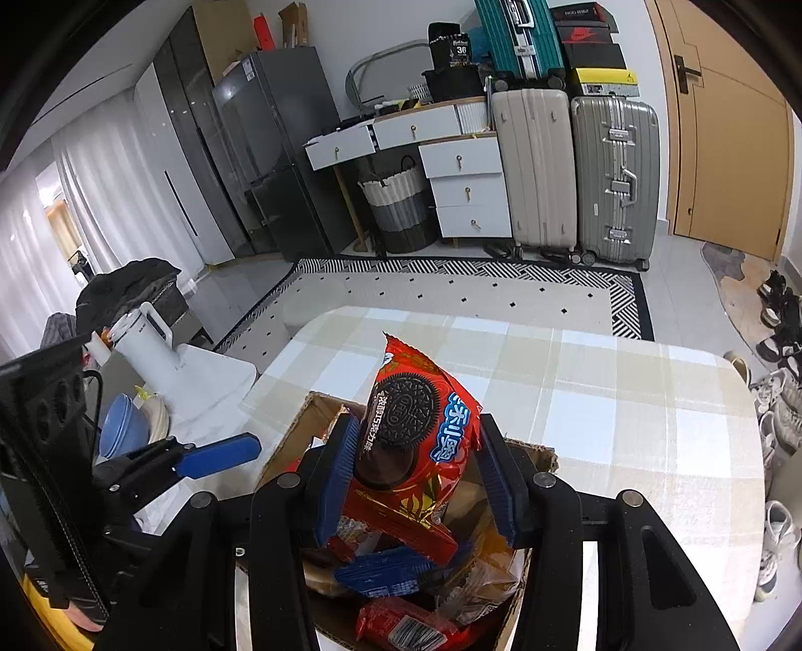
Poking the red pack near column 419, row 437 so it drifts away from the kettle: right or left side, as the camera sees it?
(A) left (B) right
-> A
Which side of the red pack, right or left as the camera sees it, would you poke so that it slides closer to the kettle?
(A) right (B) left
-> A
Would the red pack take up less of the picture if it were relocated to the kettle's position?
(A) yes (B) no
-> A
Would the red pack need a longer hook than the kettle to pull it in to the camera?
(A) yes (B) no
-> B
